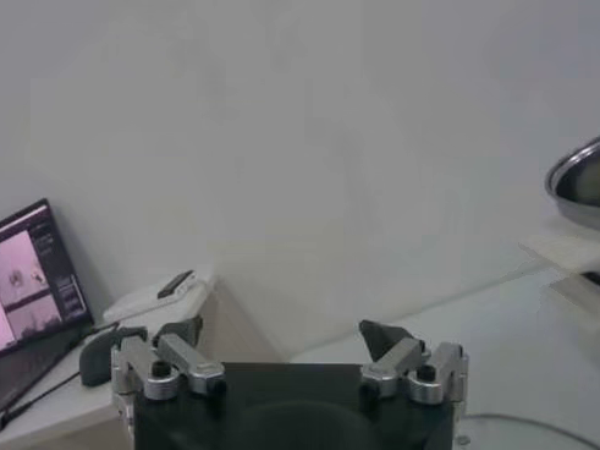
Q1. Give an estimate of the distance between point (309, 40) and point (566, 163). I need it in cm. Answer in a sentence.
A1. Point (309, 40) and point (566, 163) sit about 38.5 cm from each other.

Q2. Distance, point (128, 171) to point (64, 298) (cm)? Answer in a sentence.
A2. As the crow flies, point (128, 171) to point (64, 298) is 26.7 cm.

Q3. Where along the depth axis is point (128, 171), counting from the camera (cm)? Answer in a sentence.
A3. Judging by eye, point (128, 171) is 68.4 cm from the camera.

